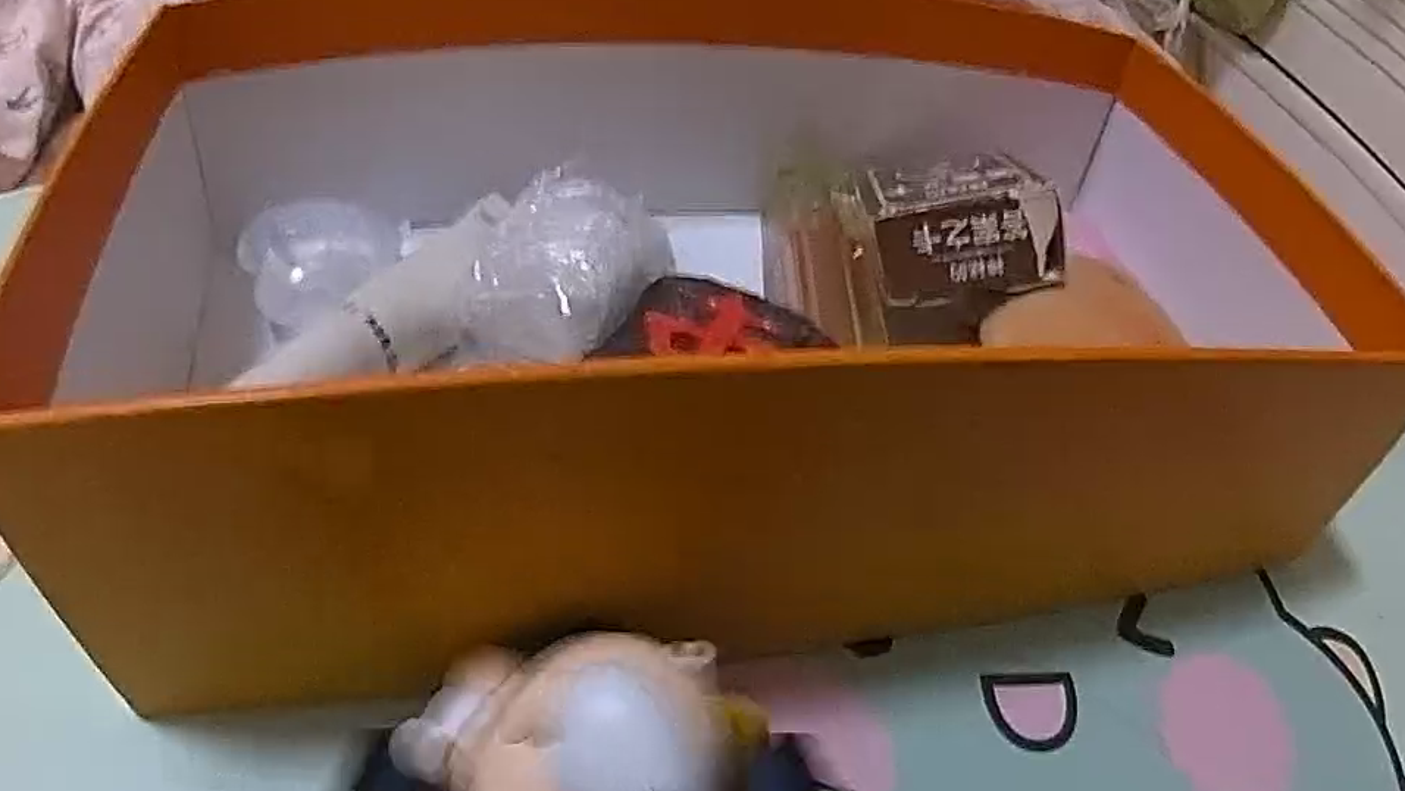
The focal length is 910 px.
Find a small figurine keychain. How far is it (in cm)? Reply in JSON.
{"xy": [587, 760], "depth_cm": 9.8}
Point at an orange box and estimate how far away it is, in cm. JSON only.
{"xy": [302, 541], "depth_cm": 10.1}
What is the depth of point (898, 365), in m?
0.087
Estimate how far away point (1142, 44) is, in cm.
17.4
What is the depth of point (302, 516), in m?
0.097
